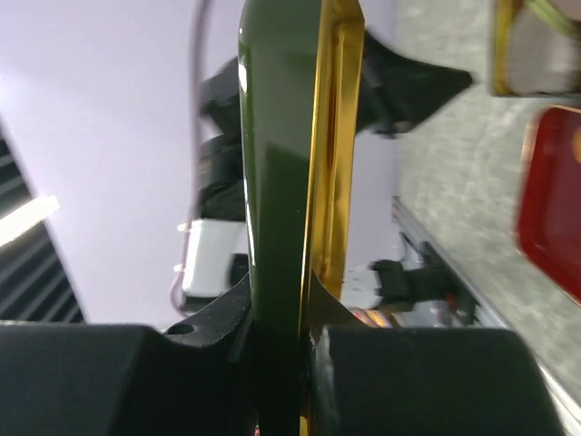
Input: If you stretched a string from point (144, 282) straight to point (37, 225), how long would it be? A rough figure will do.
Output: 227 cm
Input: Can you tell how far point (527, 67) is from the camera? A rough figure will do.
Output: 33 cm
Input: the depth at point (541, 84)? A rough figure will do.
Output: 32 cm
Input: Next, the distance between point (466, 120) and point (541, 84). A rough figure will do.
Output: 19 cm
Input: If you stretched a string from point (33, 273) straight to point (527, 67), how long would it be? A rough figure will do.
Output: 305 cm
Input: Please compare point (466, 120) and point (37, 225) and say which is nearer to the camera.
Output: Point (466, 120)
